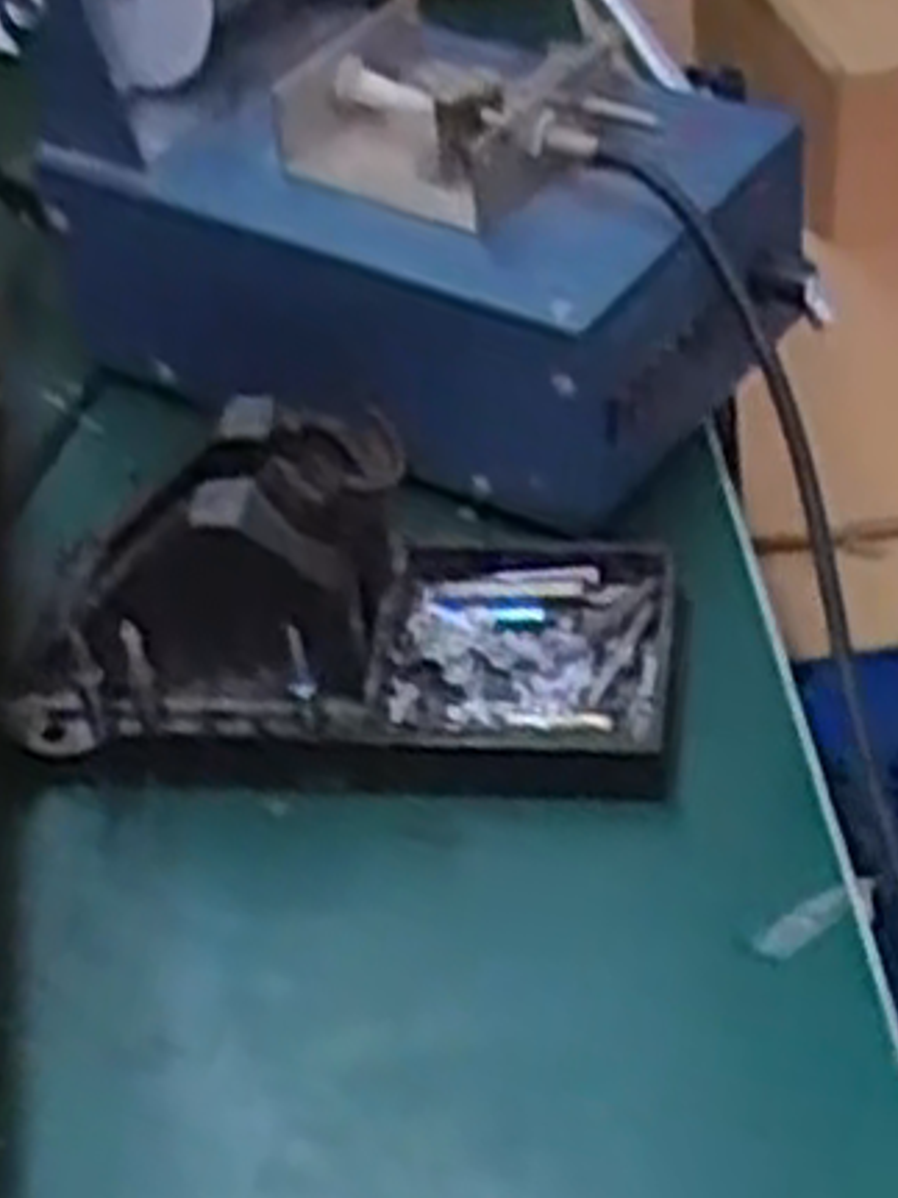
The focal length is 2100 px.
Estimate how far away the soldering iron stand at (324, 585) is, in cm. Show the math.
Edge pixels: (55, 597), (683, 645)
True span ≈ 15.0 cm
Span in the image = √((683 − 55)² + (645 − 597)²) = 630 px
Depth = focal length × true span / span in the image = 2100 × 15.0 / 630 = 50.0 cm
